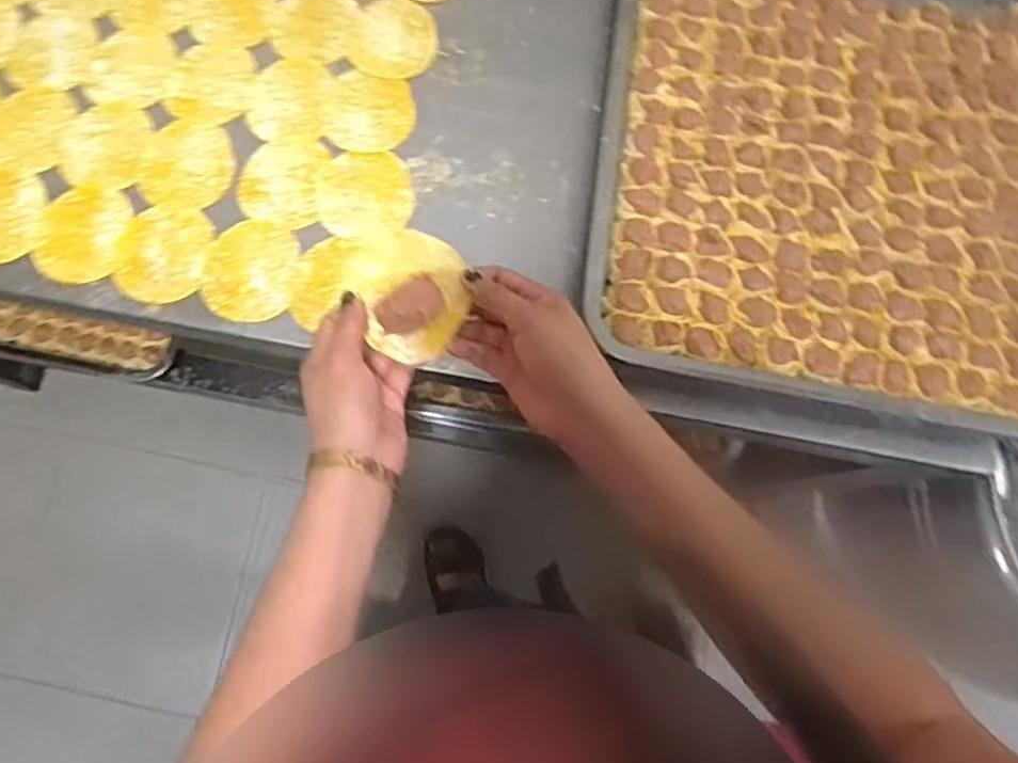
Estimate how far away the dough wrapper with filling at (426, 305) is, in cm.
46.8
